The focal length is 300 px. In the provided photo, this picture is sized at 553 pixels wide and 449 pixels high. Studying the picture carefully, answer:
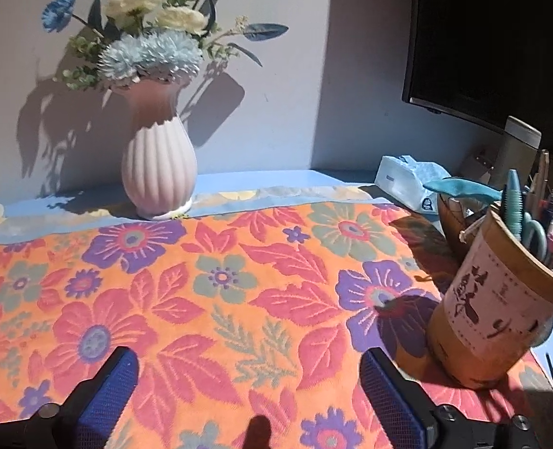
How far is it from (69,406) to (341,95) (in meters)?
0.507

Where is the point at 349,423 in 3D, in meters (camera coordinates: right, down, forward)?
(0.051, 0.126, 0.157)

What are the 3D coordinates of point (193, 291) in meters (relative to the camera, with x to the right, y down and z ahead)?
(-0.072, 0.057, 0.245)

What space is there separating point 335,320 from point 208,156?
334 mm

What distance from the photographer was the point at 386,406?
0.080m

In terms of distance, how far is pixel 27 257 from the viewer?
0.253 m

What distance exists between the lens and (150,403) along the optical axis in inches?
6.05

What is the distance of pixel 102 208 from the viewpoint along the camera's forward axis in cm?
36.2

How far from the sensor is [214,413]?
0.157m

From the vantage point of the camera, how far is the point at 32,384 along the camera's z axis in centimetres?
14.0

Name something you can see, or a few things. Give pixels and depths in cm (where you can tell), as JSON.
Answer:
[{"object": "monitor", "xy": [501, 42]}, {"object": "floral cloth", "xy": [201, 312], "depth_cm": 22.7}]

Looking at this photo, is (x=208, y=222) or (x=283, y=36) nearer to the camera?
(x=208, y=222)

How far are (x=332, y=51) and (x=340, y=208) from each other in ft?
0.844

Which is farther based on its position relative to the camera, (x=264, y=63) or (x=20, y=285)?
(x=264, y=63)

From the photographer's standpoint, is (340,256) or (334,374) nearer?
(334,374)

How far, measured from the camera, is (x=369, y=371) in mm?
99

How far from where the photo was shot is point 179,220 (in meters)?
0.333

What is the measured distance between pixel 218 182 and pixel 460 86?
1.384 ft
